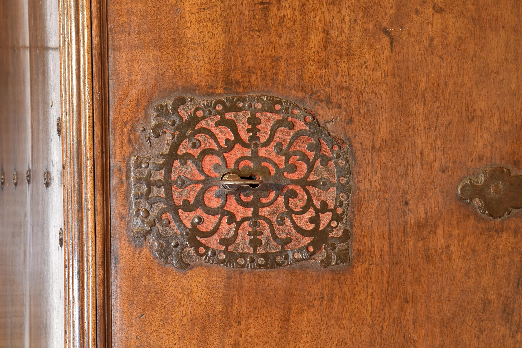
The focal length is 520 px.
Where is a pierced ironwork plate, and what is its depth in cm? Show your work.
Location: (245, 210)
Endpoints: (132, 172), (348, 197)
Span in pixels = sqrt((348 - 132)^2 + (197 - 172)^2) = 217 px
True span: about 16.0 cm
Depth = focal length * true span / span in pixels = 520 * 16.0 / 217 = 38.3 cm
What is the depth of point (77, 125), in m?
0.37
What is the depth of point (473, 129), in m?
0.39
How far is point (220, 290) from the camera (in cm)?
38.3
